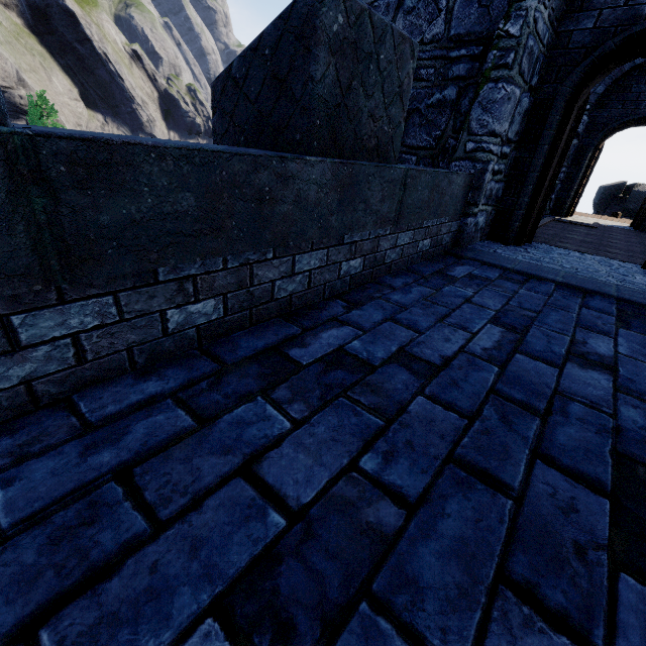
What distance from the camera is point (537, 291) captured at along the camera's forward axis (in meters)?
3.56

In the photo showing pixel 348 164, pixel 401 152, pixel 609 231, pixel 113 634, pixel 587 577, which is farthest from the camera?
pixel 609 231

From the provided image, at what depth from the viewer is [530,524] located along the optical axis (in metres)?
1.15

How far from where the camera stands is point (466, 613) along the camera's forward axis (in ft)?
2.93

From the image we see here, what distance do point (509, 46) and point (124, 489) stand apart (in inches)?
213

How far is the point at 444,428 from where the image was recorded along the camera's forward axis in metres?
1.53

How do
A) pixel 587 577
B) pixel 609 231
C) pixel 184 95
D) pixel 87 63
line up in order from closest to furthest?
pixel 587 577
pixel 609 231
pixel 87 63
pixel 184 95

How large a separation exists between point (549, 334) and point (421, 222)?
5.78 ft

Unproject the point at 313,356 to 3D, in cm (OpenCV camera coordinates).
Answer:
(-6, 20, 196)

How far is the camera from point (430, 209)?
3.66 meters

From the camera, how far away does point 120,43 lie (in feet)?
218

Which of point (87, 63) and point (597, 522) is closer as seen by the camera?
point (597, 522)

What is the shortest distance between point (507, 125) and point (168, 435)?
17.2 feet

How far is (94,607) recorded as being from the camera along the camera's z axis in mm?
835

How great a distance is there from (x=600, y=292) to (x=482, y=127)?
8.04 ft

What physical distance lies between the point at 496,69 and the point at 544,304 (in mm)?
2928

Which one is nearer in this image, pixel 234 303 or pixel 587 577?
pixel 587 577

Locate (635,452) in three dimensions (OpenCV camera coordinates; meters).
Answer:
(1.48, 0.61, 1.53)

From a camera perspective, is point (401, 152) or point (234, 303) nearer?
point (234, 303)

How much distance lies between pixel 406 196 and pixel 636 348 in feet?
7.40

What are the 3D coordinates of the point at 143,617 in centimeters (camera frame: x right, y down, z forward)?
(-45, 75, 82)

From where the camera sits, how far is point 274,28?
2.23 metres

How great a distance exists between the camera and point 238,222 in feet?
5.86
